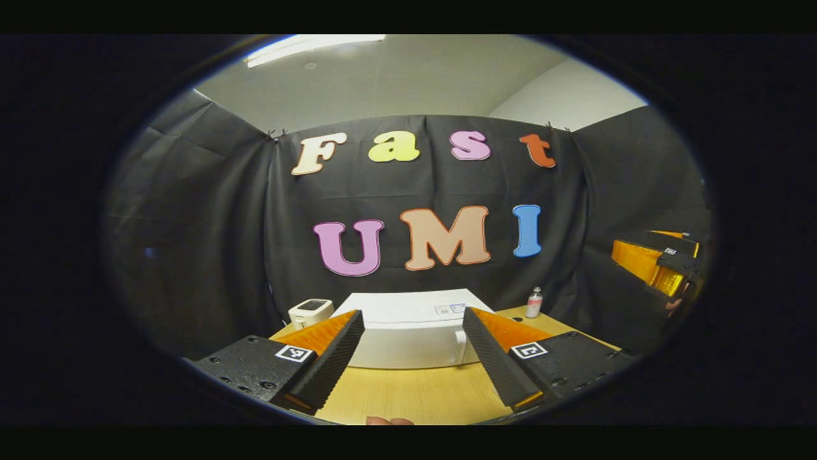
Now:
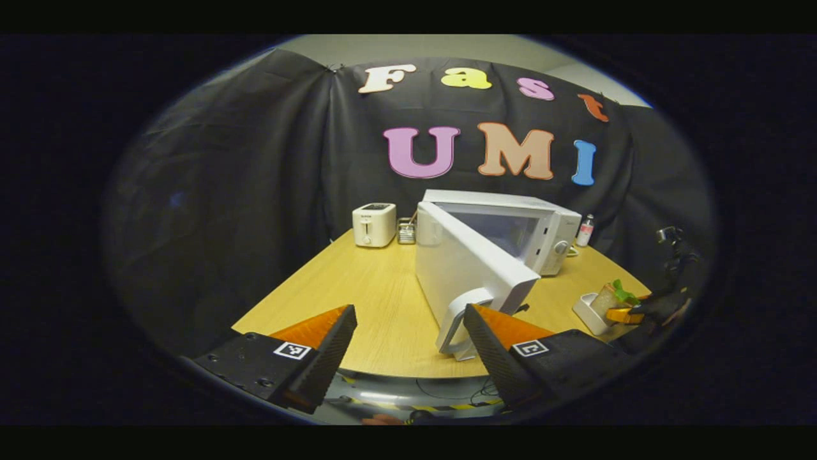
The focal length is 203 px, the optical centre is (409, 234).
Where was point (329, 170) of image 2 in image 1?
[271, 264]
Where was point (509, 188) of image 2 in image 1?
[440, 281]
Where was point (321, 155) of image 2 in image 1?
[263, 249]
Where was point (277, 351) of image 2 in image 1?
on the gripper
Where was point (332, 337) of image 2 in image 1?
on the gripper
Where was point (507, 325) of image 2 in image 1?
on the gripper
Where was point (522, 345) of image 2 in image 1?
on the gripper
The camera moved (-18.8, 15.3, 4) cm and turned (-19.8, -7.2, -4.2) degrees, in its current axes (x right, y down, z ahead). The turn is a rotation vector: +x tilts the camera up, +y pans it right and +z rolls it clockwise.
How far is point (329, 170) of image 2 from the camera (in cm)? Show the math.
Match in image 1: (271, 264)
Lens distortion: too large to triangulate
Depth ≈ 82.8 cm
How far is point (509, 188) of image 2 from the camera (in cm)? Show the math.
Match in image 1: (440, 281)
Lens distortion: too large to triangulate
Depth ≈ 76.9 cm
